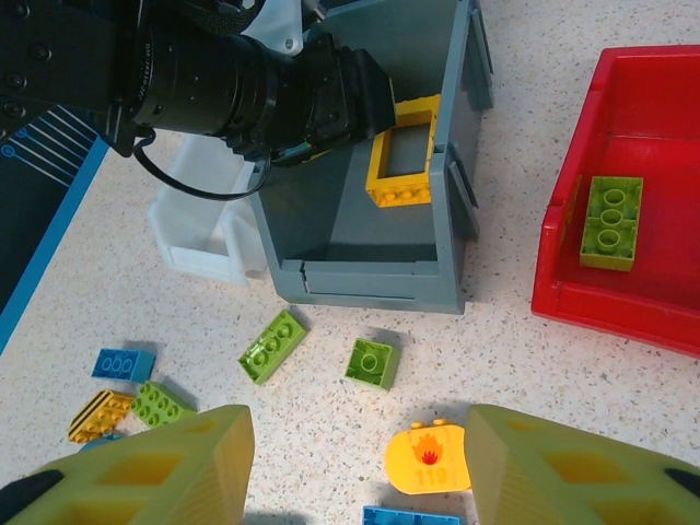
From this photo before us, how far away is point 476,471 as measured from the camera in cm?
8.6

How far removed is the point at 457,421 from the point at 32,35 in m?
0.308

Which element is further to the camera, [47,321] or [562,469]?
[47,321]

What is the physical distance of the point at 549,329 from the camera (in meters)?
0.301

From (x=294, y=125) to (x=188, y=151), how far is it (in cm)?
24.0

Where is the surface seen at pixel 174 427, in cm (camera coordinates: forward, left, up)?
(7.8, 3.2, -2.9)

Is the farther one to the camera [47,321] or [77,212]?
[77,212]

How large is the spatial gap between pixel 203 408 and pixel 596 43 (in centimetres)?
49.3

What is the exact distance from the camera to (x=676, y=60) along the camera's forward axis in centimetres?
26.4

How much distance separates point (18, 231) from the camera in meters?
0.660

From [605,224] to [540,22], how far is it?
0.252 metres

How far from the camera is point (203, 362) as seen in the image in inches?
16.62

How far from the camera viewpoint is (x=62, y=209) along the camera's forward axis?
0.697m

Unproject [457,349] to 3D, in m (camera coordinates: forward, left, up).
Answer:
(0.323, -0.080, -0.062)

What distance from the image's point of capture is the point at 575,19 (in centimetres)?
40.6

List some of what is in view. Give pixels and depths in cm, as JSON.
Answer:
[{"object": "white bin", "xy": [202, 235], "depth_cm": 48.6}, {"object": "red bin", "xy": [645, 98], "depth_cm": 29.6}, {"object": "green square brick", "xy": [372, 363], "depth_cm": 33.1}]

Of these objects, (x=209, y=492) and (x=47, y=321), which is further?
(x=47, y=321)

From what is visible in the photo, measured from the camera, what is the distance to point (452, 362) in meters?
0.320
